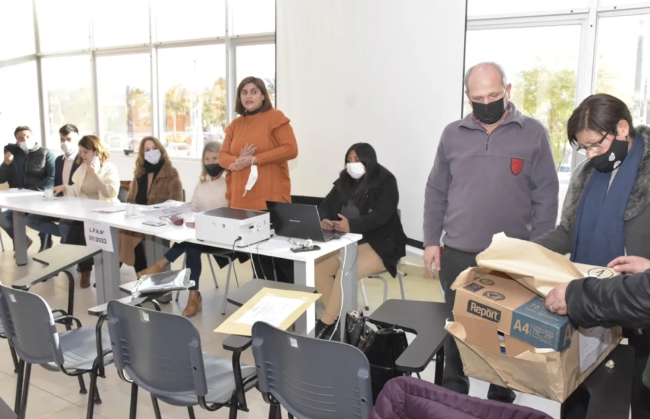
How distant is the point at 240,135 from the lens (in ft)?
11.9

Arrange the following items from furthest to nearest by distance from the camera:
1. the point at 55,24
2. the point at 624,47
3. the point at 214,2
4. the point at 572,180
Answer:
the point at 55,24 > the point at 214,2 > the point at 624,47 > the point at 572,180

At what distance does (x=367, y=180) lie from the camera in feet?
11.2

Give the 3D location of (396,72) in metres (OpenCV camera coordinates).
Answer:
(0.59, -1.13, 4.37)

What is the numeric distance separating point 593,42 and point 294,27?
2.58m

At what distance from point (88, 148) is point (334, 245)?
261 cm

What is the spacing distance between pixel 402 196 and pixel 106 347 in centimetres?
285

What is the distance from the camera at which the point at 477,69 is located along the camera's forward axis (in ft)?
6.74

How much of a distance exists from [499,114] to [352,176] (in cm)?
148

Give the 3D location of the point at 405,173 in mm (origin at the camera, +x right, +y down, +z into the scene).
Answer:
(673, -298, 4414)

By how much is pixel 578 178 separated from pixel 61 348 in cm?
205

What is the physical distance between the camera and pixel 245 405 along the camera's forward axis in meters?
1.78

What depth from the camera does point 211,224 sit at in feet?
9.68

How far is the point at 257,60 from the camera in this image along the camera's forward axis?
19.5 ft

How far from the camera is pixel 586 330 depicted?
1.43m

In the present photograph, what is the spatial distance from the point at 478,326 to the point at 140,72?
21.3 ft

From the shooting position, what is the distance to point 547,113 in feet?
14.0

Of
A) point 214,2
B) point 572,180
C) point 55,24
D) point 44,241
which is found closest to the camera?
point 572,180

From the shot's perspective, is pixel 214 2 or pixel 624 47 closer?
pixel 624 47

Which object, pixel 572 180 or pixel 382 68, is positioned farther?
pixel 382 68

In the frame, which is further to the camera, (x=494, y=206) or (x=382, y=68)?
(x=382, y=68)

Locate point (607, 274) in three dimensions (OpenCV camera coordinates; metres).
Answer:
(0.76, 0.17, 1.42)

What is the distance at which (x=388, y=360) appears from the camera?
5.96 ft
